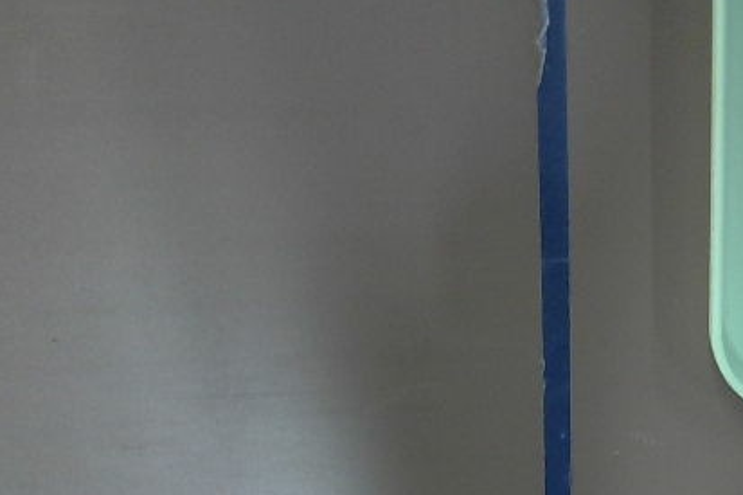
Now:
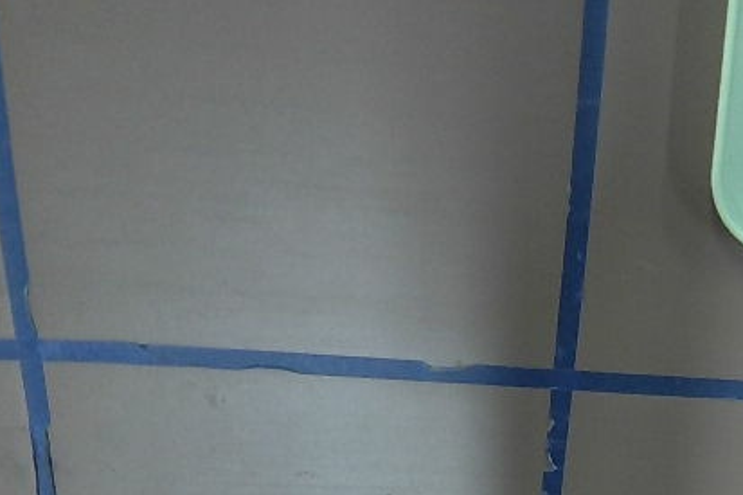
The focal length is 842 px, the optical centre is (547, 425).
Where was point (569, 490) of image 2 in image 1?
out of view
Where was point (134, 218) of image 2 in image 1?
[15, 460]
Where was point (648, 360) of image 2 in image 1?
out of view
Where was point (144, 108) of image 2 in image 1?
[11, 332]
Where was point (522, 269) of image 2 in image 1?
[497, 458]
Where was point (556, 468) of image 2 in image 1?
out of view
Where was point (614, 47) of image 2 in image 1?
[580, 199]
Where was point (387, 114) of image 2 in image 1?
[315, 304]
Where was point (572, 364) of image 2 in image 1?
out of view
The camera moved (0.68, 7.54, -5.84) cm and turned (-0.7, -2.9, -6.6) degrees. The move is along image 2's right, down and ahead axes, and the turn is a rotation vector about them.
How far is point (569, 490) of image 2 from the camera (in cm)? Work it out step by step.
Match in image 1: out of view, so can't triangulate
Depth: about 40.4 cm
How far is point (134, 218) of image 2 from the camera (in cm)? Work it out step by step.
Match in image 1: (15, 460)
Lens distortion: small
With the camera's turn undone = (15, 460) rotated by (0.7, 2.9, 6.6) degrees = (73, 392)
Parallax in y = 392 - 218 = 174 px
Pixels from centre = 392 - 425 = -33 px
Depth = (focal length * move down - pixels from centre * move ahead) / parallax = (842 * 7.54 - (-33) * (-5.84)) / 174 = (6348.68 - 192.72) / 174 = 6155.96 / 174 = 35.4 cm
